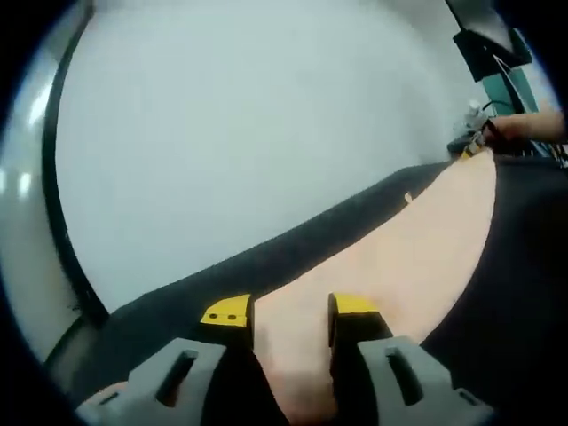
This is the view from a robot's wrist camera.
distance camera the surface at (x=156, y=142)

13.6 inches

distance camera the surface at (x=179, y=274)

15.5 inches

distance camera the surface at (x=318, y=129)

20.4 inches

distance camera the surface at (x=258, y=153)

17.9 inches

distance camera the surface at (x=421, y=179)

17.1 inches

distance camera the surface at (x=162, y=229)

14.6 inches

